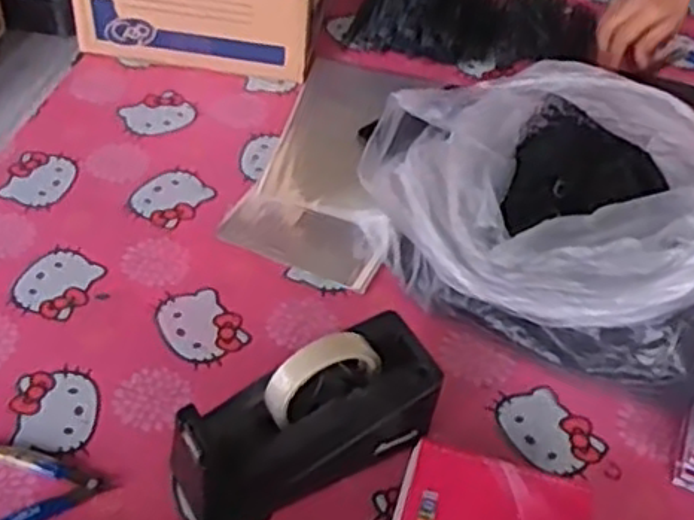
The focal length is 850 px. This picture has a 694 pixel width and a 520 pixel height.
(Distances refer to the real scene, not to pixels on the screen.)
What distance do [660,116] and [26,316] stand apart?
58.5 cm

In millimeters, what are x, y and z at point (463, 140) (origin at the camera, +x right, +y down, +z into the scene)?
(107, -110, 794)

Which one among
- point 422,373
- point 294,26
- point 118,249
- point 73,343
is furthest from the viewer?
point 294,26

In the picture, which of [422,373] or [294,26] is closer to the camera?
[422,373]

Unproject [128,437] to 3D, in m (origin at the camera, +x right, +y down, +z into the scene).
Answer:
(-0.181, 0.147, 0.696)

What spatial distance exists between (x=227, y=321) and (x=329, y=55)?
0.453 meters

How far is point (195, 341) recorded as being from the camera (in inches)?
30.31

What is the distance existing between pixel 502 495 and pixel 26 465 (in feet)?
1.222

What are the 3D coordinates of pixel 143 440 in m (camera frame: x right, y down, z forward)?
(-0.168, 0.149, 0.695)

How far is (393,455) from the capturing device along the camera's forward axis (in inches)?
27.47

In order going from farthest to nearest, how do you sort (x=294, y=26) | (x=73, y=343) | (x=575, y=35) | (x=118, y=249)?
1. (x=575, y=35)
2. (x=294, y=26)
3. (x=118, y=249)
4. (x=73, y=343)

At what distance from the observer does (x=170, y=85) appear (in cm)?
103.5

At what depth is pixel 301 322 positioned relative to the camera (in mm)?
800

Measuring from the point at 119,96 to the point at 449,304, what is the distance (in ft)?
1.637

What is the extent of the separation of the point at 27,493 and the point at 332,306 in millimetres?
317

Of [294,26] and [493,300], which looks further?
[294,26]

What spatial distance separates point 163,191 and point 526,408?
431 millimetres

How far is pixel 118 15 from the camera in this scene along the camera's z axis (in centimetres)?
100.7

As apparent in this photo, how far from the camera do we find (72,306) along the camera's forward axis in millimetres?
788

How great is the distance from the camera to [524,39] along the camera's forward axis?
3.634 feet

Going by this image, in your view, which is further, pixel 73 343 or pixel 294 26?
pixel 294 26

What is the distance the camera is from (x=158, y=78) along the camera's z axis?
104.0 centimetres

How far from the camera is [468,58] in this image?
112.0cm
